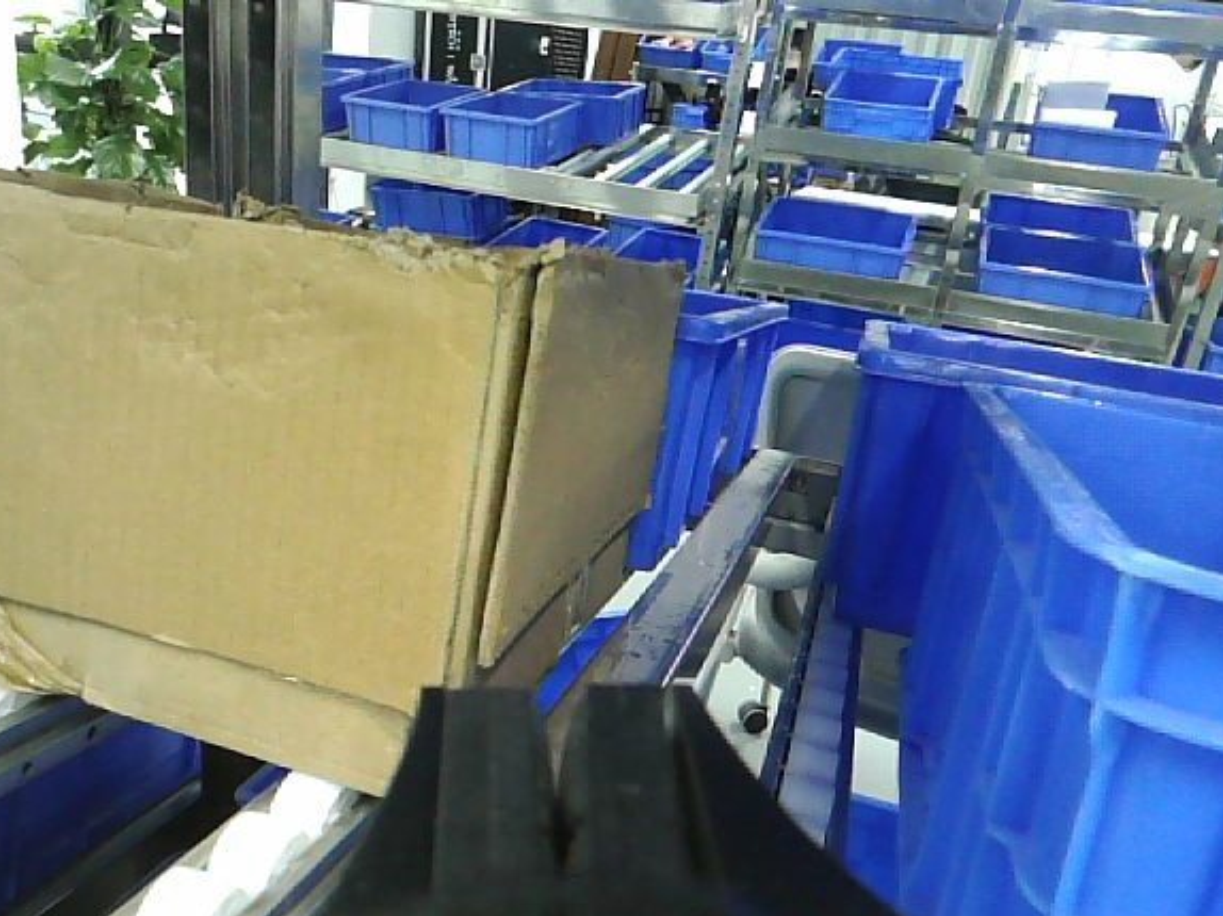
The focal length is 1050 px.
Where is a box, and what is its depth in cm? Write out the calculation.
Pixel: (229, 480)
Opposite edges: (205, 738), (277, 217)
Apparent span = sqrt((277 - 205)^2 + (738 - 217)^2) = 526 px
Actual span ≈ 19.6 cm
Depth = focal length * actual span / apparent span = 1050 * 19.6 / 526 = 39.1 cm
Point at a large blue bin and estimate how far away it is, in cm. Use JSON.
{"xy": [1068, 714], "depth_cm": 23.6}
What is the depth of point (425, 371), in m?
0.34
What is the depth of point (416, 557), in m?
0.36
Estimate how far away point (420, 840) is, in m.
0.09
